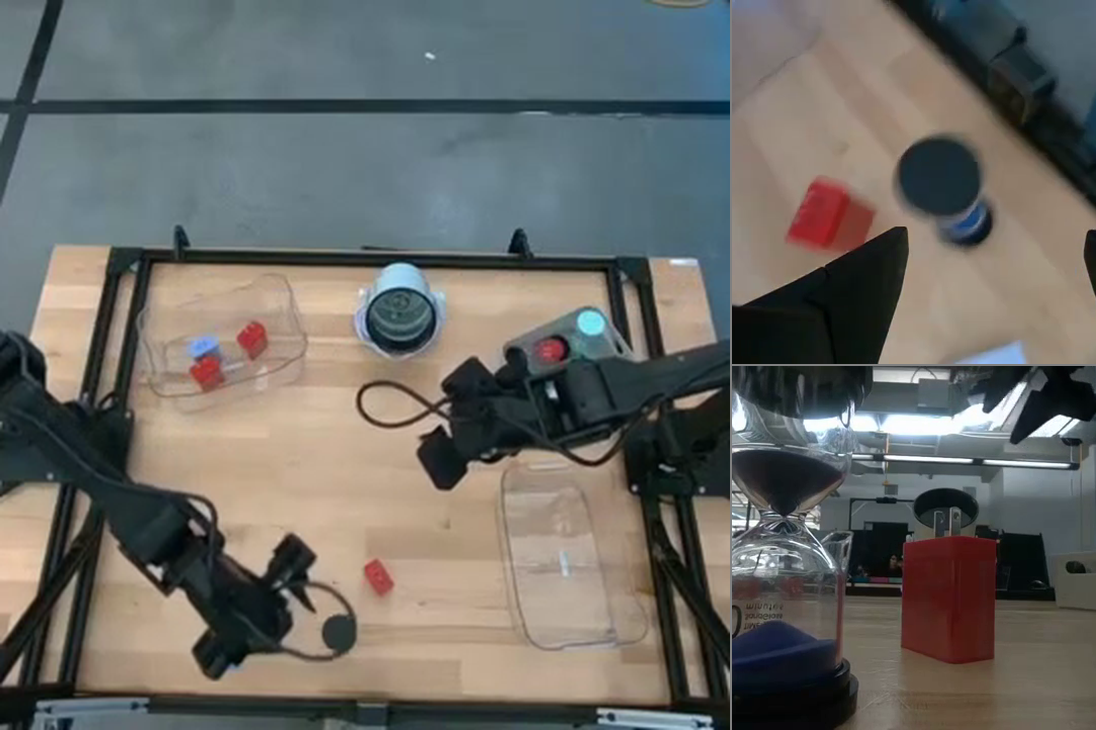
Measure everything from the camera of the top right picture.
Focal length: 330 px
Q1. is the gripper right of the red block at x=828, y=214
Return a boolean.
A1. true

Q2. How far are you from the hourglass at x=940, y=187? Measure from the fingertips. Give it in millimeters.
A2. 61 millimeters

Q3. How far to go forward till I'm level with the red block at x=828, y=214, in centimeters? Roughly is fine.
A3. 10 centimeters

